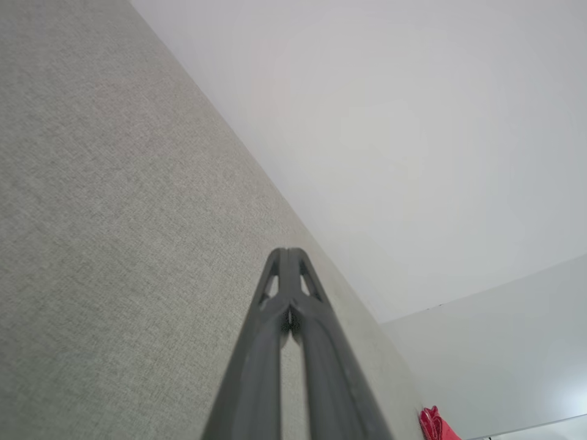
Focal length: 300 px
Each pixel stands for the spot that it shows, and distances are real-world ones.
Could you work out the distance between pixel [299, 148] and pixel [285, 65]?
Approximately 156 millimeters.
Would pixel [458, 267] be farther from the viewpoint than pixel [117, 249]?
Yes.
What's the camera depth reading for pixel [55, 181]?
Approximately 167 millimeters.
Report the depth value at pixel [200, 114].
Approximately 354 millimeters.
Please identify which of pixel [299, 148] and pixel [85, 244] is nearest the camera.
Pixel [85, 244].
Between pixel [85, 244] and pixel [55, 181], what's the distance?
Approximately 41 millimeters.
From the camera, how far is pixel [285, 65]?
Approximately 521 millimeters.
